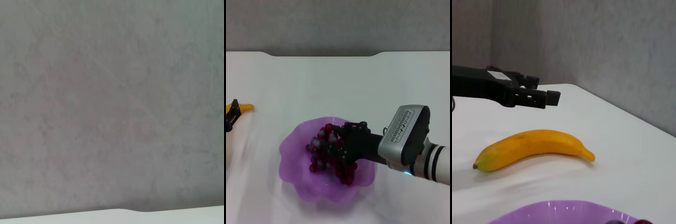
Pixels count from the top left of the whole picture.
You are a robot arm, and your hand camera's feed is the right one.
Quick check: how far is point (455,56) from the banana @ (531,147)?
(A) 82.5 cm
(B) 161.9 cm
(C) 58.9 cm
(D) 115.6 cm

D

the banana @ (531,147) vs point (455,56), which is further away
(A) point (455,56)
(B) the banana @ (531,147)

A

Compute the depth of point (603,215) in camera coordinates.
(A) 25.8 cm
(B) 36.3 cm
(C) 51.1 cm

B

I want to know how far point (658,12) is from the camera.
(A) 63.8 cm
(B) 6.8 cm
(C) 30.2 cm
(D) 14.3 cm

A

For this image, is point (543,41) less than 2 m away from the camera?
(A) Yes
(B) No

A

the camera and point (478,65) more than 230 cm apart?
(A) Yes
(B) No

B

